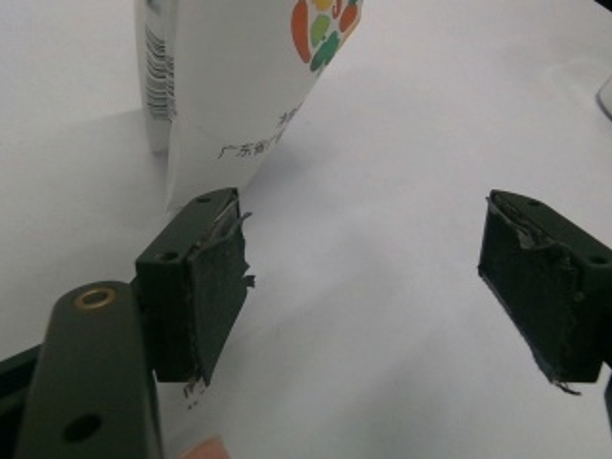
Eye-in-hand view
The spot at column 454, row 358 lies at roughly 5.0 inches from the camera.
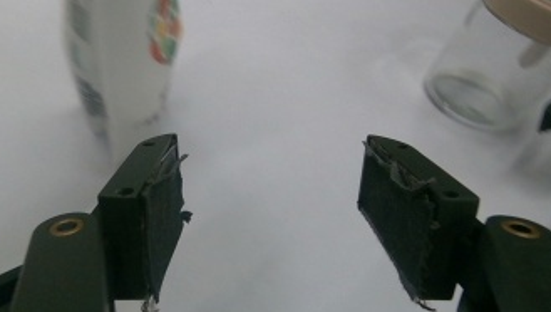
The spot at column 66, row 37 lies at roughly 6.2 inches from the camera.
